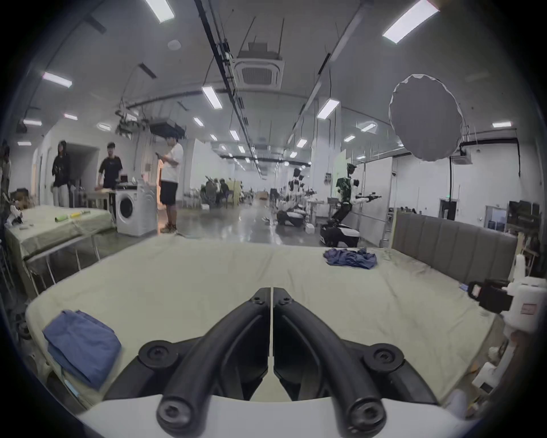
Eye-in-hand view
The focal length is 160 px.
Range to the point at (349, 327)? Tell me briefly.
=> Looks like 0.37 metres.
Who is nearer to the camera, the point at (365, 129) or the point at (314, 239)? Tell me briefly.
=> I'd say the point at (314, 239).
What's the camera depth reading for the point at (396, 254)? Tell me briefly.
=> 1.04 metres, roughly.
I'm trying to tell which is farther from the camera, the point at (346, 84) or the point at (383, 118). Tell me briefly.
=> The point at (383, 118) lies farther out.
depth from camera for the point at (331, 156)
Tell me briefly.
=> It's 6.15 metres away.
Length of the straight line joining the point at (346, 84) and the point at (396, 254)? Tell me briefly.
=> My estimate is 6.40 metres.
